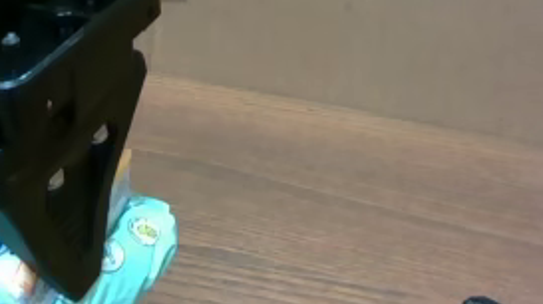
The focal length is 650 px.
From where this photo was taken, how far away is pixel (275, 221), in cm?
Somewhere near 45.6 cm.
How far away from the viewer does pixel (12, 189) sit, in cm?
I'd say 13.4 cm.
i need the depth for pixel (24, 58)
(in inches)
Close to 4.9 in.
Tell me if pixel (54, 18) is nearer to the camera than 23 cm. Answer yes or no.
Yes
